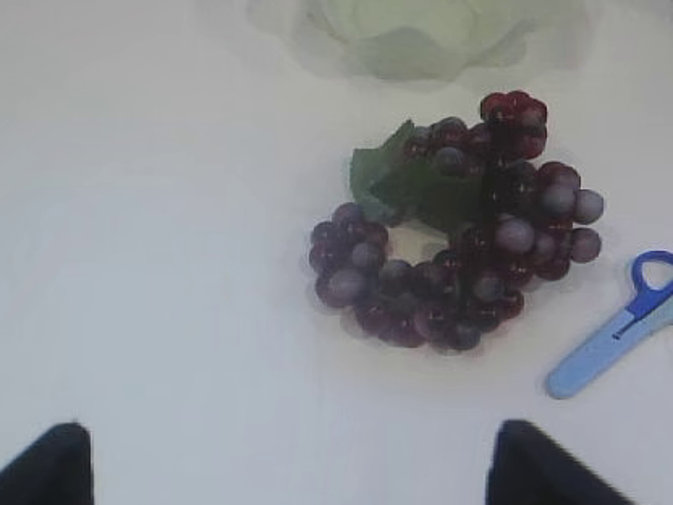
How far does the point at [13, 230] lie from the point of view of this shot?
0.451 metres
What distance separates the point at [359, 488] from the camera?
0.372 metres
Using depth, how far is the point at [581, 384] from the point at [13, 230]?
0.322 metres
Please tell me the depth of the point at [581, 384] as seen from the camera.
0.412 metres
